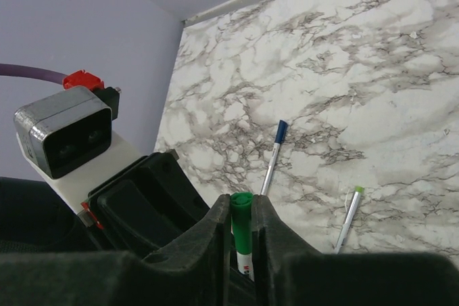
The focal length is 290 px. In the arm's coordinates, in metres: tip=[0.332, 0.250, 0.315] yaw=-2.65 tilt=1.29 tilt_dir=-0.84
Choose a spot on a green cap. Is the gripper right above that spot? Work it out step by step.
Green cap: pixel (240, 206)
Where the gripper would land: (396, 237)
Gap right in the image ≈ 0.004 m
Gap up in the image ≈ -0.005 m (measured parallel to the ground, though from here the point appears above the landing spot)
Image right, in the arm's axes = (cos(yaw), sin(yaw)) = (cos(-2.65), sin(-2.65)) = (-0.882, -0.472)
Image up, in the arm's axes = (-sin(yaw), cos(yaw)) = (0.472, -0.882)
Move = gap right × image right + gap up × image up = 0.004 × (-0.882, -0.472) + (-0.005) × (0.472, -0.882) = (-0.006, 0.003) m
Target = tip + move = (0.332, 0.250) + (-0.006, 0.003) = (0.326, 0.253) m
Length of the move = √((-0.006)² + 0.003²) = 0.007 m
Lined up (within 0.02 m)? 0.007 < 0.02, so yes
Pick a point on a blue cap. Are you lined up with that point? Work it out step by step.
Blue cap: pixel (282, 126)
Where the gripper would land: (396, 237)
Gap right in the image ≈ -0.152 m
Gap up in the image ≈ 0.195 m
Image right, in the arm's axes = (cos(yaw), sin(yaw)) = (cos(-2.65), sin(-2.65)) = (-0.882, -0.472)
Image up, in the arm's axes = (-sin(yaw), cos(yaw)) = (0.472, -0.882)
Move = gap right × image right + gap up × image up = -0.152 × (-0.882, -0.472) + 0.195 × (0.472, -0.882) = (0.226, -0.100) m
Target = tip + move = (0.332, 0.250) + (0.226, -0.100) = (0.558, 0.150) m
Length of the move = √(0.226² + (-0.100)²) = 0.247 m
Lined up (within 0.02 m)? 0.247 ≥ 0.02, so no
